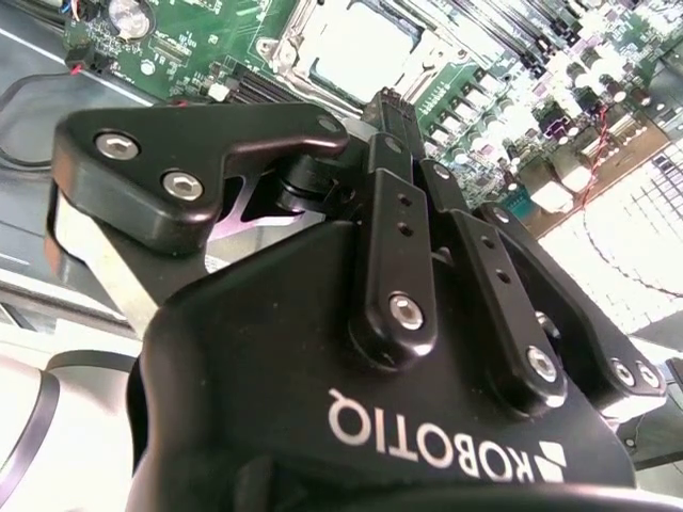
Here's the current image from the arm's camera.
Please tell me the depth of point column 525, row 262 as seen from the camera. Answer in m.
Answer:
approx. 0.101 m
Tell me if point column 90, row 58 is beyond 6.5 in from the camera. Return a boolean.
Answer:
true
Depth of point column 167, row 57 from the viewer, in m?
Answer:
approx. 0.238 m
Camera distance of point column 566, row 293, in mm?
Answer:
approx. 94 mm
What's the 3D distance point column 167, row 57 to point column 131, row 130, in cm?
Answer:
approx. 19.7 cm
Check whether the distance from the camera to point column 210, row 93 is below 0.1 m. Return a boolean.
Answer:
false
